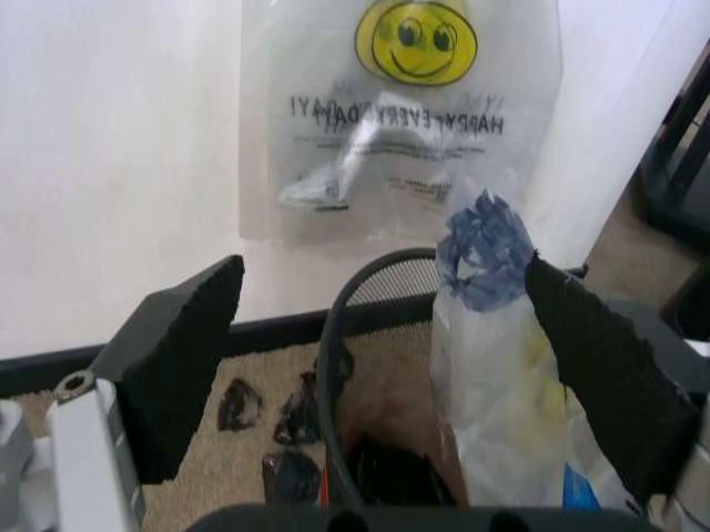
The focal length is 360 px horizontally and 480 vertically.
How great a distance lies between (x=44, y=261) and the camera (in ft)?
1.294

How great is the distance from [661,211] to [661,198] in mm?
48

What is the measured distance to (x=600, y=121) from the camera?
55.3cm

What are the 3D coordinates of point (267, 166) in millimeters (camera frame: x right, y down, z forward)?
(-85, -75, 363)

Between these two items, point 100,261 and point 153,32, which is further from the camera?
point 100,261

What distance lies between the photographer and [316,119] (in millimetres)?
361

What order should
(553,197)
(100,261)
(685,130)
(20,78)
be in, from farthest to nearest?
(685,130) > (553,197) > (100,261) > (20,78)

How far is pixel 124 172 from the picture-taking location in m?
0.374

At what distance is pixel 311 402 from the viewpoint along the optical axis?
53.1 cm

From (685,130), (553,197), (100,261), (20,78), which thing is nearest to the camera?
(20,78)

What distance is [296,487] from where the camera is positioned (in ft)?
1.519

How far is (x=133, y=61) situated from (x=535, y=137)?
42.2cm

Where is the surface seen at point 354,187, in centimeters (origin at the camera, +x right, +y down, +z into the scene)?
(0.2, -6.6, 40.4)

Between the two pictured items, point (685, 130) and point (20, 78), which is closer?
point (20, 78)

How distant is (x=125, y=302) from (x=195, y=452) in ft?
0.557

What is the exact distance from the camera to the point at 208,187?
410mm

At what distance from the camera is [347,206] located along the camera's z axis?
40.8 centimetres

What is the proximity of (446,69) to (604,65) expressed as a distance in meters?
0.289

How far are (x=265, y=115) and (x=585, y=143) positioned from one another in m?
0.504

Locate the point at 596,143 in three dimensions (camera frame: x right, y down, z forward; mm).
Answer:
(390, -148, 575)

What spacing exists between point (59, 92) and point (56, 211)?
9.9cm

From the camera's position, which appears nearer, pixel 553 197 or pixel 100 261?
pixel 100 261

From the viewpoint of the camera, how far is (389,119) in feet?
1.266
